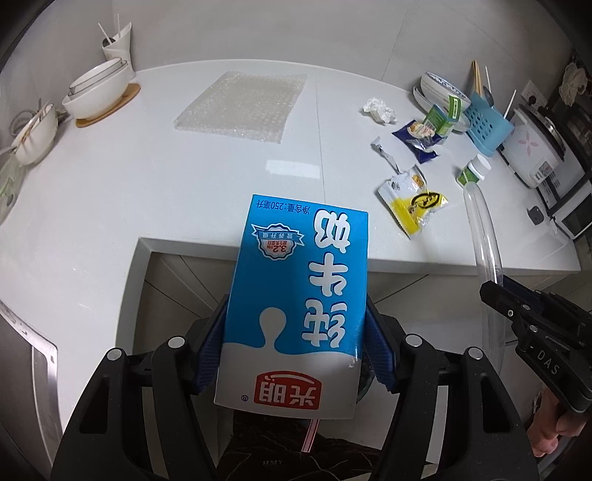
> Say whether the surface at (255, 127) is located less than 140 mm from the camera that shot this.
no
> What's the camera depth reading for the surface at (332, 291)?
roughly 103 mm
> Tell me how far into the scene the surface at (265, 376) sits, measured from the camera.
roughly 86 mm
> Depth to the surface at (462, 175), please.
roughly 316 mm
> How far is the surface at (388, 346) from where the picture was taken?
roughly 74 mm
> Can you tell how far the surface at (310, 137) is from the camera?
roughly 314 mm
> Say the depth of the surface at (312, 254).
roughly 108 mm
